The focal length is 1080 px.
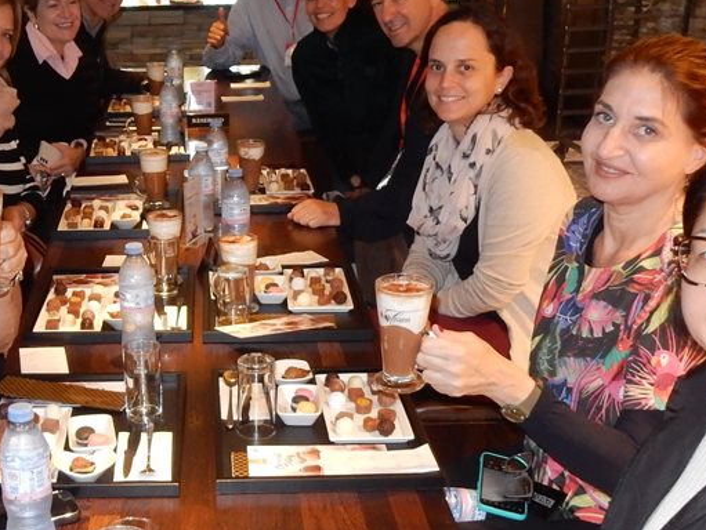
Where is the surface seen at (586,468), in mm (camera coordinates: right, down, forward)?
(444, 396, 2150)

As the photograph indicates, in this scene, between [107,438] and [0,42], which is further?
[0,42]

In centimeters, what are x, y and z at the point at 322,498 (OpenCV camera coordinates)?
(-5, 42, 194)

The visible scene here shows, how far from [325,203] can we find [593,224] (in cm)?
132

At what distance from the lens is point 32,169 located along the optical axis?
4.64 metres

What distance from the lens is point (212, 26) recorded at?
735 centimetres

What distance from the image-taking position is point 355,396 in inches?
91.4

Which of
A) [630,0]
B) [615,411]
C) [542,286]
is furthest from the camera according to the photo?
[630,0]

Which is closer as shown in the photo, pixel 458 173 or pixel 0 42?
pixel 458 173

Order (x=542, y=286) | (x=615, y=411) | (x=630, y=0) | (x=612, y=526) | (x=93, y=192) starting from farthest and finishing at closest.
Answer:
(x=630, y=0) → (x=93, y=192) → (x=542, y=286) → (x=615, y=411) → (x=612, y=526)

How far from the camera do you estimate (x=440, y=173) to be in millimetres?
3563

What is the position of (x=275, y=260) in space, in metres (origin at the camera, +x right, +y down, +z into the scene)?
(-0.23, -0.01, 3.23)

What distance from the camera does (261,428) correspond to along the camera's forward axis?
7.09ft

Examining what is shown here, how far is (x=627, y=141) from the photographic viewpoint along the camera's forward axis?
245cm

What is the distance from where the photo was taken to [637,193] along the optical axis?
2447mm

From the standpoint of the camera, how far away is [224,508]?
6.19 feet

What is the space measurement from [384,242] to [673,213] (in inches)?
82.8

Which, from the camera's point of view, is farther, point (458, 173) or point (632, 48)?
point (458, 173)

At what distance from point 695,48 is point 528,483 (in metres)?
0.99

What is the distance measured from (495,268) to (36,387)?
147 cm

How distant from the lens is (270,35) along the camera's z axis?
6458mm

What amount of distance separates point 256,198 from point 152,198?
0.37 meters

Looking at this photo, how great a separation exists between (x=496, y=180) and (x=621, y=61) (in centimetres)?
75
